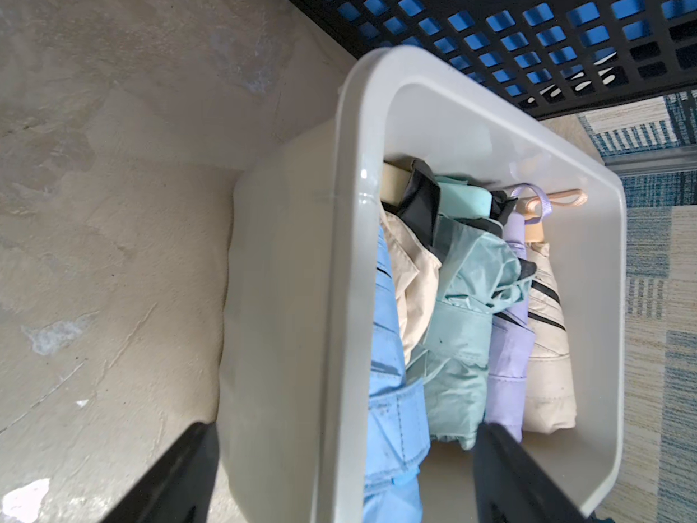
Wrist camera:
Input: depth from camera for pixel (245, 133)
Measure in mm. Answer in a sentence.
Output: As far as I can tell, pixel (245, 133) is 239mm from the camera.
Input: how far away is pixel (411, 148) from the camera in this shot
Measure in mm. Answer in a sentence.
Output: Pixel (411, 148) sits 195mm from the camera.
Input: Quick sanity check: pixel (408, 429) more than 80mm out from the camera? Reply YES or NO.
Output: YES
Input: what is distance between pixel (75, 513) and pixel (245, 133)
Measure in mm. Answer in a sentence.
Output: The real-world distance between pixel (75, 513) and pixel (245, 133) is approximately 208mm.
